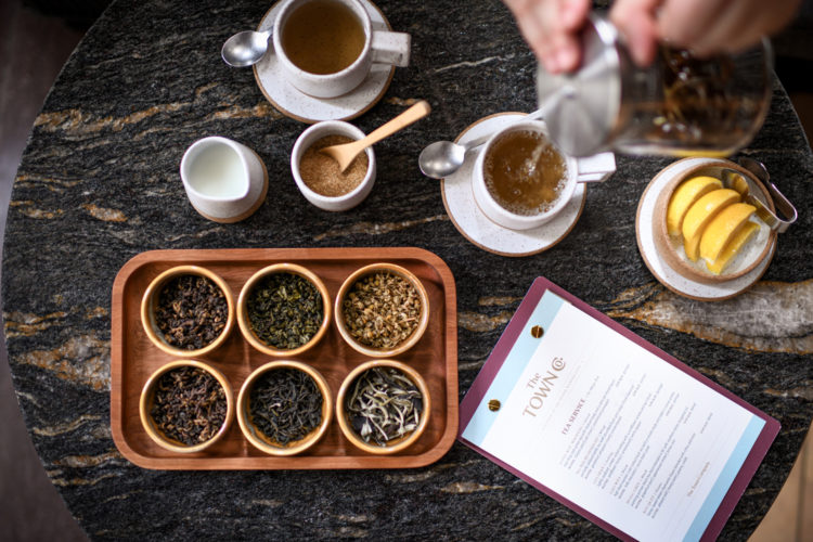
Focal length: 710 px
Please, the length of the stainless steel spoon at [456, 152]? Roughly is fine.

145 millimetres

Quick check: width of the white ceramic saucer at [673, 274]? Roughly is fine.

116 millimetres

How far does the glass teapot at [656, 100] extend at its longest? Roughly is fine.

149 millimetres

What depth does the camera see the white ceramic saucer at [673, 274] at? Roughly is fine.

649 millimetres

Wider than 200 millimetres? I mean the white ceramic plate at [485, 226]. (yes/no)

no

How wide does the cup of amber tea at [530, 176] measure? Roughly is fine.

93 millimetres

